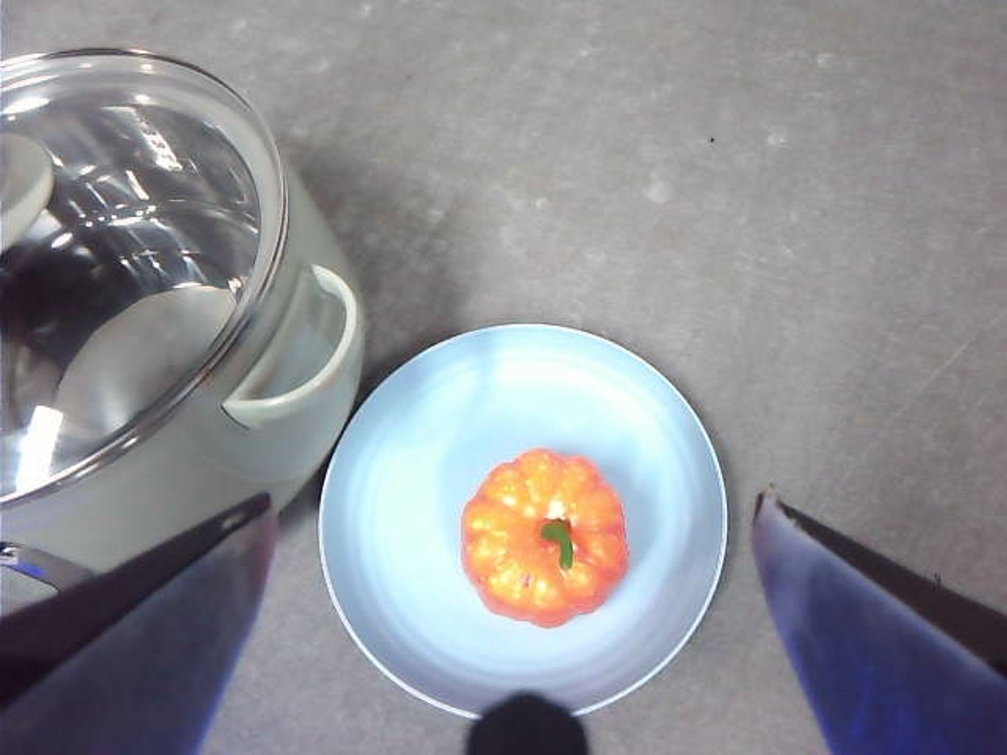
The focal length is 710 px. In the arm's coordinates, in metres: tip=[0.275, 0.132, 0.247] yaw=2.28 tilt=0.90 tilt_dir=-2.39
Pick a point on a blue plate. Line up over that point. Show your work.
Blue plate: pixel (411, 471)
Where the gripper would land: (538, 680)
Gap right in the picture ≈ -0.068 m
Gap up in the picture ≈ 0.105 m
Picture right, in the arm's axes = (cos(yaw), sin(yaw)) = (cos(2.28), sin(2.28)) = (-0.651, 0.759)
Picture up, in the arm's axes = (-sin(yaw), cos(yaw)) = (-0.759, -0.651)
Move = gap right × picture right + gap up × picture up = -0.068 × (-0.651, 0.759) + 0.105 × (-0.759, -0.651) = (-0.035, -0.120) m
Goal = tip + move = (0.275, 0.132) + (-0.035, -0.120) = (0.240, 0.012) m
Distance to move = √((-0.035)² + (-0.120)²) = 0.125 m
Lined up already (within 0.02 m)? 0.125 ≥ 0.02, so no
